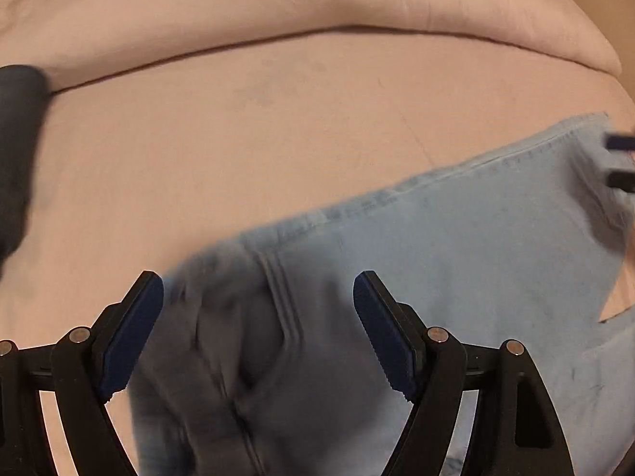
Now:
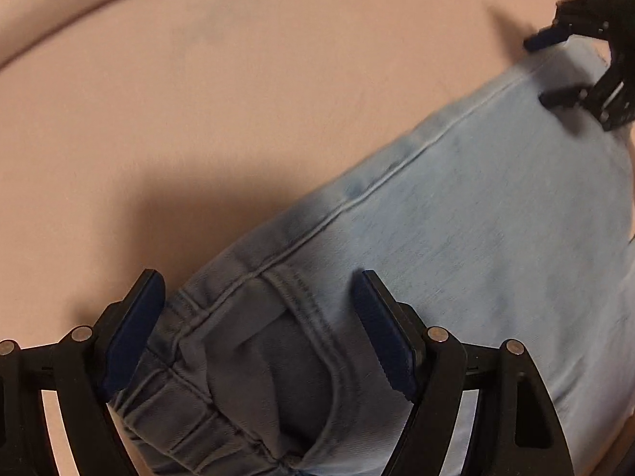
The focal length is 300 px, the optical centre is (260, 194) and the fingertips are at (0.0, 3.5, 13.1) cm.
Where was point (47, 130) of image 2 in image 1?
[127, 136]
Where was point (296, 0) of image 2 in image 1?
[333, 78]
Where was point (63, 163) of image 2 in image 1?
[136, 161]
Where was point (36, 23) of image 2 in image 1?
[131, 56]
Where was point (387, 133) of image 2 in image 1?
[375, 183]
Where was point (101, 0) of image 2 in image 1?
[185, 53]
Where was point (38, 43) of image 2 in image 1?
[128, 72]
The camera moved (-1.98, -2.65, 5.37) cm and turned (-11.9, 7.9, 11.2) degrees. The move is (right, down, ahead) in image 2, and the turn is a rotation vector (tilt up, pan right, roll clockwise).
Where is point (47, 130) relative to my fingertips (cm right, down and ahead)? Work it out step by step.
Same point in image 1: (127, 136)
Lens distortion: too large to triangulate
Depth ≈ 14.7 cm
Right of the camera ≈ -13.1 cm
Down from the camera ≈ -3.9 cm
From the fingertips = (right, down, depth) - fingertips = (-13.1, -3.9, 14.7) - (0.0, 3.5, 13.1) = (-13.1, -7.4, 1.6) cm
Would closing now pinch that exact spot? no
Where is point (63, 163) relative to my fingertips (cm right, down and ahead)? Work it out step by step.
Same point in image 1: (136, 161)
Lens distortion: too large to triangulate
Depth ≈ 13.9 cm
Right of the camera ≈ -10.9 cm
Down from the camera ≈ -1.7 cm
From the fingertips = (right, down, depth) - fingertips = (-10.9, -1.7, 13.9) - (0.0, 3.5, 13.1) = (-10.9, -5.2, 0.8) cm
Would closing now pinch that exact spot? no
